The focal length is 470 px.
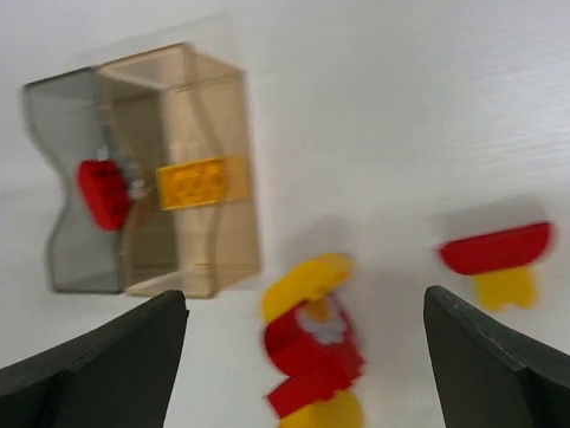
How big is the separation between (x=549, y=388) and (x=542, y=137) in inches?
9.08

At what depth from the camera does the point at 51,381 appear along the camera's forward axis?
0.081m

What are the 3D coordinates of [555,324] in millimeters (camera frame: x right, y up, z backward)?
(161, -66, -263)

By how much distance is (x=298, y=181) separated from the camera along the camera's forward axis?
0.336 m

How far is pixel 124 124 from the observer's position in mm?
344

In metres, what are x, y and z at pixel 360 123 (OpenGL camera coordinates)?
(0.050, 0.060, -0.311)

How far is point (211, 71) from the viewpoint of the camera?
31.1cm

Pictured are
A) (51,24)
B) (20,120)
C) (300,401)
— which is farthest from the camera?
(20,120)

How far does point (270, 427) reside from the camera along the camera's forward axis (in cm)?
36.6

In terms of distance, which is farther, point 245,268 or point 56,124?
point 56,124

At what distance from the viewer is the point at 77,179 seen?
15.64 inches

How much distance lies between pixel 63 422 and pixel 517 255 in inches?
9.02

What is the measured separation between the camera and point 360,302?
0.321 m

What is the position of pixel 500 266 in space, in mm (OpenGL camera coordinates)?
(118, -29, -246)

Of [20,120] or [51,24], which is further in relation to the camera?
[20,120]

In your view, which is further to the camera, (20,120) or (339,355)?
(20,120)

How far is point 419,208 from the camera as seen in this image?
11.67 inches

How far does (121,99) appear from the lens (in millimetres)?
344

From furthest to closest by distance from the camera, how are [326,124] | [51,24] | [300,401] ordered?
[51,24]
[326,124]
[300,401]

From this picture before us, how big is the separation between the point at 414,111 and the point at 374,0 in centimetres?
7.6

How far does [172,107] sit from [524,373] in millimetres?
350

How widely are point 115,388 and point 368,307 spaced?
0.783ft

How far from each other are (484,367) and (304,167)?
0.823ft
